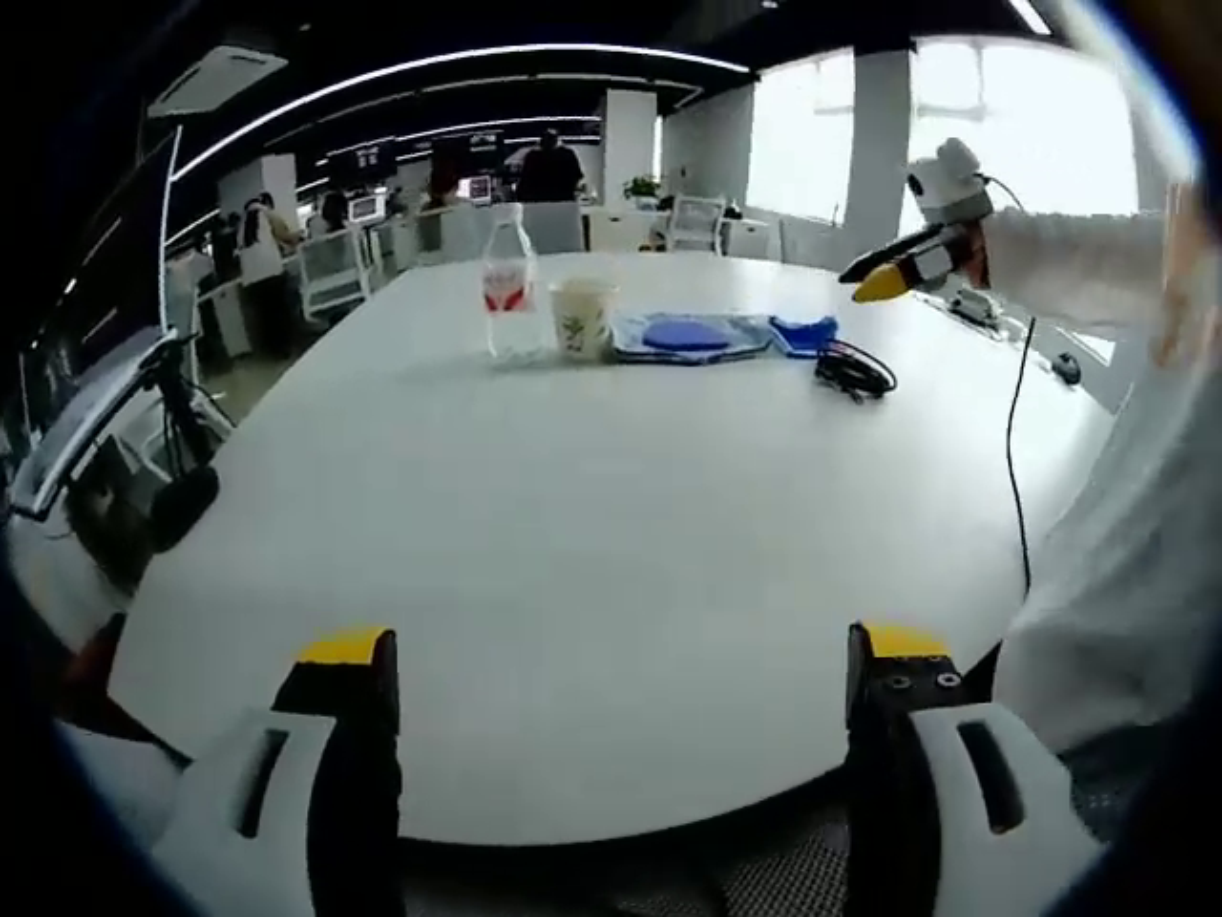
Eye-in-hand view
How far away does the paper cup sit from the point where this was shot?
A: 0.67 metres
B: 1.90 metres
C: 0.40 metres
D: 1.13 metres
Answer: C: 0.40 metres
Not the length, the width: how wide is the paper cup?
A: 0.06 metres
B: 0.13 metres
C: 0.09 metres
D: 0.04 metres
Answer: A: 0.06 metres
